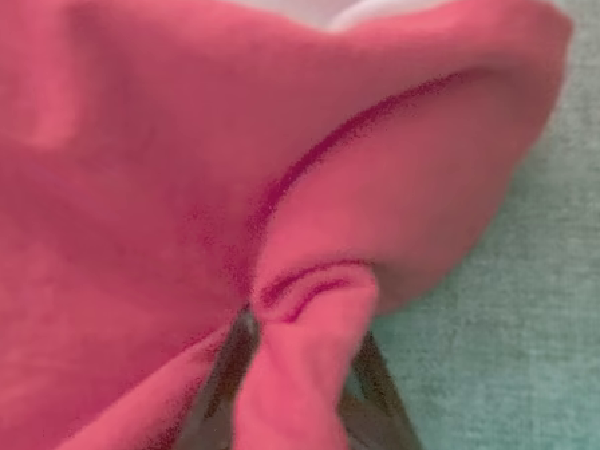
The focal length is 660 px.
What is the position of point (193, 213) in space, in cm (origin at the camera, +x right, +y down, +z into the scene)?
(-1.5, -0.2, 9.2)

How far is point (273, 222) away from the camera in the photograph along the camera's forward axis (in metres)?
0.090

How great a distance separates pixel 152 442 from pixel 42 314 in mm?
23

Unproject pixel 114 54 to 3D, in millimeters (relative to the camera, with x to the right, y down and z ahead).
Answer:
(-23, -21, 82)

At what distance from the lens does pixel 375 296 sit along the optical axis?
3.36 inches

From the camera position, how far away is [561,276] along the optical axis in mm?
97

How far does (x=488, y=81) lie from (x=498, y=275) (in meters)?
0.030

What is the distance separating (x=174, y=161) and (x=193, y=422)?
0.034 m

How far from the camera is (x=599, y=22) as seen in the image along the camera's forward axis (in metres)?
0.124

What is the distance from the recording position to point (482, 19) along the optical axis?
0.263 ft

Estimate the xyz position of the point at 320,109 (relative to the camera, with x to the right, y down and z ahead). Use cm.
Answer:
(0.3, -1.4, 8.3)

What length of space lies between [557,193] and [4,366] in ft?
0.279

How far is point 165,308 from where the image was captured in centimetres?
9.3

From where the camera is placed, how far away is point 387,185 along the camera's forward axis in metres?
0.085

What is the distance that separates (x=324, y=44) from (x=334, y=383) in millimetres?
40

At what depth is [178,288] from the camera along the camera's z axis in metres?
0.095

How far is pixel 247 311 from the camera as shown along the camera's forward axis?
93 millimetres

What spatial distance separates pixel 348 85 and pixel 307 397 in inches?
1.47
